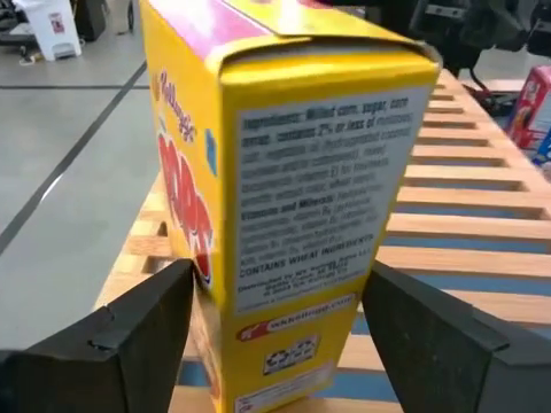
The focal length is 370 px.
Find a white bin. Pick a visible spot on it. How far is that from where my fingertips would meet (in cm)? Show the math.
Where the fingertips would meet: at (278, 275), depth ≈ 11.0 cm
White bin: at (55, 44), depth ≈ 336.2 cm
Ahead = object depth - fingertip depth = 336.2 - 11.0 = 325.2 cm
Right of the fingertips ≈ -173.0 cm
Down from the fingertips ≈ -153.2 cm
Straight-line distance = √(ahead² + right² + down²) = √(325.2² + (-173.0)² + (-153.2)²) = 398.9 cm
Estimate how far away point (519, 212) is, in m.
0.219
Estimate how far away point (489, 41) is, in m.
0.433
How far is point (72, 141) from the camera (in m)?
2.314
